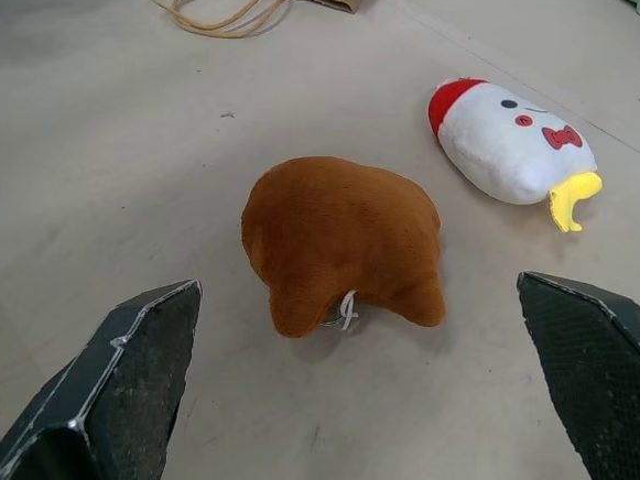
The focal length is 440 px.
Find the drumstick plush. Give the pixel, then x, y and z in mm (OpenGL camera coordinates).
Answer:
(342, 243), at (9, -2, -180)

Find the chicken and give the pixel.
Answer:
[511,143]

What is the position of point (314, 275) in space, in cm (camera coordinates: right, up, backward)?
(-0.2, -1.5, -17.6)

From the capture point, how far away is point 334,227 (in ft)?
0.590

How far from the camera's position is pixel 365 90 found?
0.303m

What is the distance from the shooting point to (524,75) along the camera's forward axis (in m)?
0.329

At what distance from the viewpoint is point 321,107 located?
289 mm

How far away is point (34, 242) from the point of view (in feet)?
0.699

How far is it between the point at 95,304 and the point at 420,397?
0.150m

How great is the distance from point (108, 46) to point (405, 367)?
11.76 inches

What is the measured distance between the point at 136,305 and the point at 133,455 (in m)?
0.025

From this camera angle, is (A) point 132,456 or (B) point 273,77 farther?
(B) point 273,77

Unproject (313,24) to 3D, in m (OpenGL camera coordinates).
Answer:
(-0.005, 0.174, -0.351)

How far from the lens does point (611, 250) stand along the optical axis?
23.0 centimetres

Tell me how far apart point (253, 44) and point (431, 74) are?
0.135 metres

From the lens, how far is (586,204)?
249 millimetres

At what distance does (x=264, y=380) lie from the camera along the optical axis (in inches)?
7.15

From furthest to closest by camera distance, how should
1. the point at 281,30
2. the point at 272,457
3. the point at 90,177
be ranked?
the point at 281,30
the point at 90,177
the point at 272,457

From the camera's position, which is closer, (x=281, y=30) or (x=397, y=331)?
(x=397, y=331)
